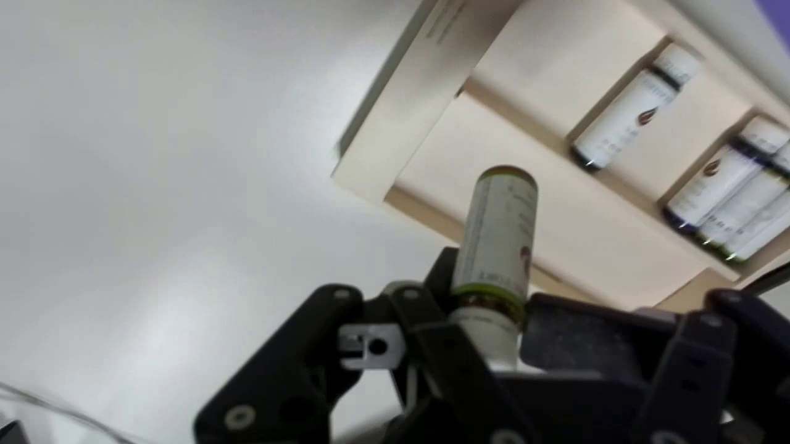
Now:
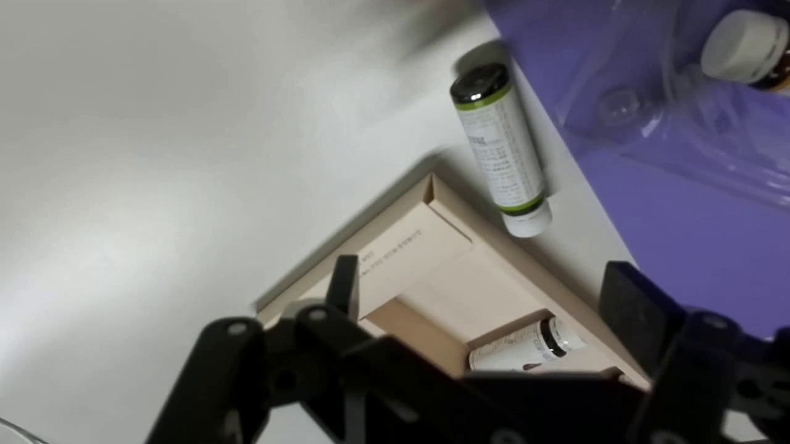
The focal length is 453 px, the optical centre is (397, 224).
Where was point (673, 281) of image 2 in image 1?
out of view
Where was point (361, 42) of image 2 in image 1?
out of view
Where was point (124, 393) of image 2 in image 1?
[214, 329]
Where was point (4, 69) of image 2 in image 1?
out of view
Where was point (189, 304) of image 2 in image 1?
[279, 169]
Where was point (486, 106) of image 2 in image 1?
out of view
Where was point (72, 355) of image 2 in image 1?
[161, 285]
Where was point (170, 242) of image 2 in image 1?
[258, 79]
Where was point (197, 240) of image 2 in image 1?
[285, 67]
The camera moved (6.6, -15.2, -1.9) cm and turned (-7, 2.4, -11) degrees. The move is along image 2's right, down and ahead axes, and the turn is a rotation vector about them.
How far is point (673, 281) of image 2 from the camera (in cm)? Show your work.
In image 1: out of view, so can't triangulate
Depth by eye ≈ 24.5 cm
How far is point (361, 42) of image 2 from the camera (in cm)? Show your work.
In image 1: out of view, so can't triangulate
Depth by eye ≈ 18.5 cm
